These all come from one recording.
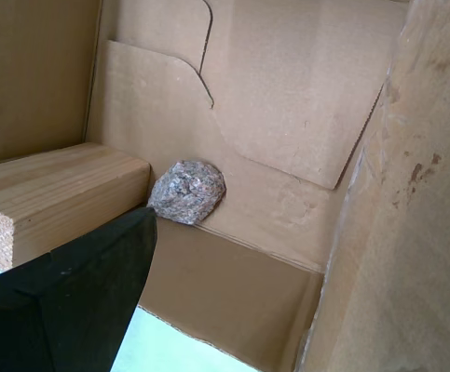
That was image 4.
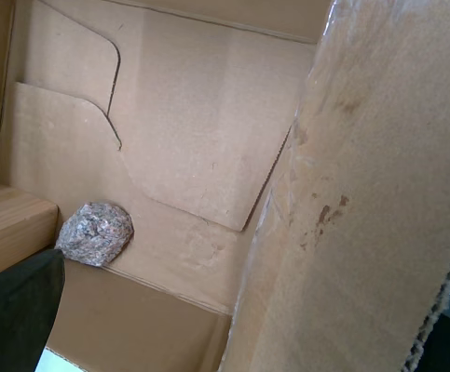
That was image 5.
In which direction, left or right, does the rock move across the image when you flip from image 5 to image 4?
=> Right
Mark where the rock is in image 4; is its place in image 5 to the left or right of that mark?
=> Left
